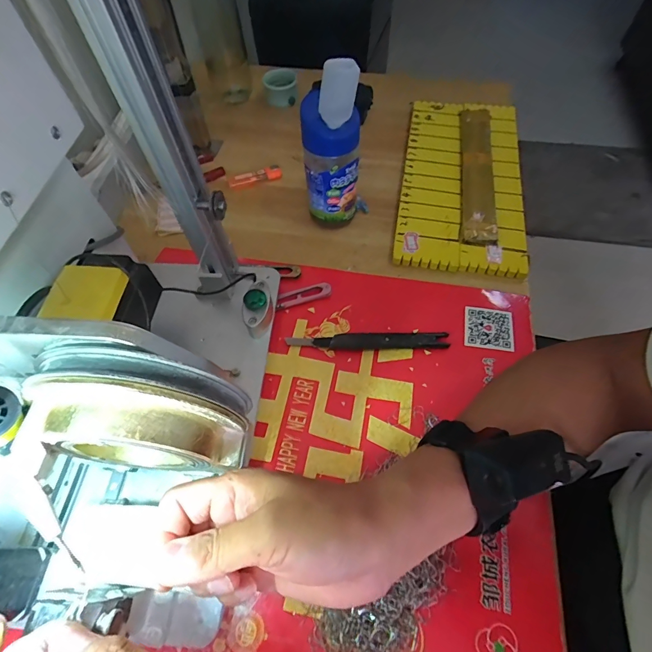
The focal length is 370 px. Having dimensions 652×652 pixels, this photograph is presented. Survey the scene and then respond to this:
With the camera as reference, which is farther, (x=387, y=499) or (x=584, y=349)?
(x=584, y=349)

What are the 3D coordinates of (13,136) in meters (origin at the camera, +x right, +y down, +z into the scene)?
(-0.206, -0.125, 0.244)

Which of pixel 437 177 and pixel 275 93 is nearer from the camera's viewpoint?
pixel 437 177

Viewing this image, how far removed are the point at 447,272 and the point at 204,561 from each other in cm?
39.4

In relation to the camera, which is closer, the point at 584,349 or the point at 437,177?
the point at 584,349

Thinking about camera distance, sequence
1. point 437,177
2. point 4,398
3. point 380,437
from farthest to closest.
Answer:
1. point 437,177
2. point 380,437
3. point 4,398

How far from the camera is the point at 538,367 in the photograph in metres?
0.302

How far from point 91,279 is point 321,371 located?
0.225 meters

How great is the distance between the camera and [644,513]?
311 millimetres

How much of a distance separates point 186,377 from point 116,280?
5.86 inches

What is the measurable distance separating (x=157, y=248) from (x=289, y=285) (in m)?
0.203

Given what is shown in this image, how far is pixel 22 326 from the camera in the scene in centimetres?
18.3

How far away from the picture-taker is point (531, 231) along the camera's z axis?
53.24 inches

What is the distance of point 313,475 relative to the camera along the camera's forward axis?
346mm

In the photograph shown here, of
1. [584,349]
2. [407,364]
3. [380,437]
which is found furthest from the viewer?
[407,364]

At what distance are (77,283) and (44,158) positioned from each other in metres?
0.090

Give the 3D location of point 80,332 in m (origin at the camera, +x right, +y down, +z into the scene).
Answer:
(-0.120, 0.003, 0.181)

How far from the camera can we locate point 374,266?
0.471 metres

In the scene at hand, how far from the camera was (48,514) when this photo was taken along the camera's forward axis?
18.3 centimetres

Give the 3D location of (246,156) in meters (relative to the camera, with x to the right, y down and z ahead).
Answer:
(-0.131, -0.278, 0.607)

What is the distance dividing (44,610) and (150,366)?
0.143 m

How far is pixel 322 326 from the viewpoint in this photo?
427 mm

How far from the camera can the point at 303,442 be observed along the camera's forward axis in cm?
35.9
